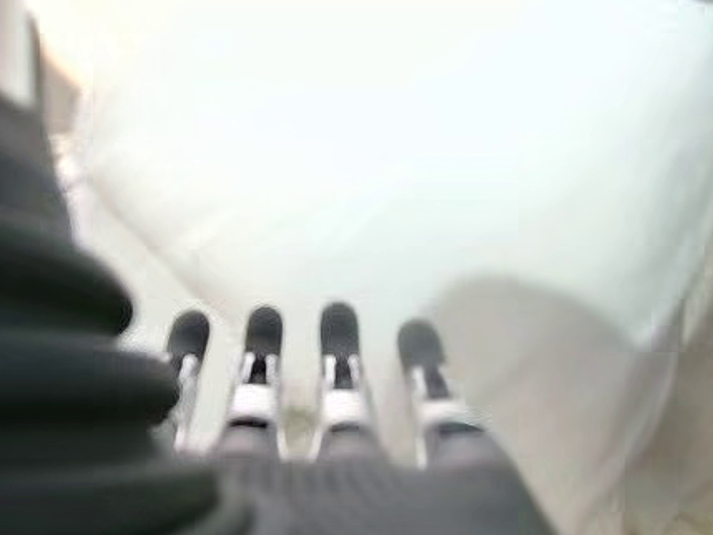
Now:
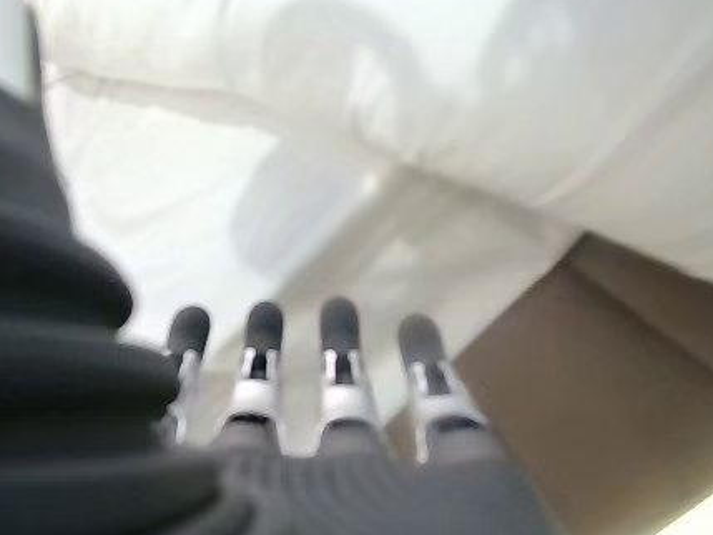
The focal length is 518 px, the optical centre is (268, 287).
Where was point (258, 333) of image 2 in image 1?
on the gripper
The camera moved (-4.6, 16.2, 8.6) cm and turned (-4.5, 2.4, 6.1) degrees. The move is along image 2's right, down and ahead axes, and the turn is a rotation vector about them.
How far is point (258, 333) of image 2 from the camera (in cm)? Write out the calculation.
Match in image 1: it moves with the camera, so can't triangulate
Depth: about 14.5 cm
